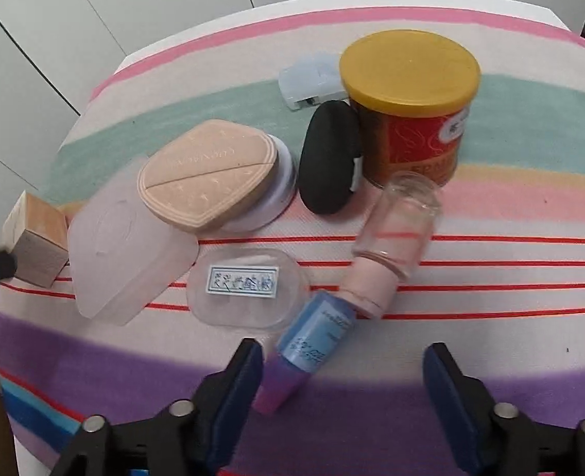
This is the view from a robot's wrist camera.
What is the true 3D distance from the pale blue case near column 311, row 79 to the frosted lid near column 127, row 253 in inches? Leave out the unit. 6.0
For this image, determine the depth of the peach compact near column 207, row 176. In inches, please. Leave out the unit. 5.6
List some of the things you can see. jar, black oval item, small bottle, clear cases, brown box, striped cloth
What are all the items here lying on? a striped cloth
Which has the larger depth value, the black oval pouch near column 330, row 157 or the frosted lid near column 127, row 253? frosted lid
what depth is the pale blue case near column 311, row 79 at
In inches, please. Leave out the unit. 7.5
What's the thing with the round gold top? a jar
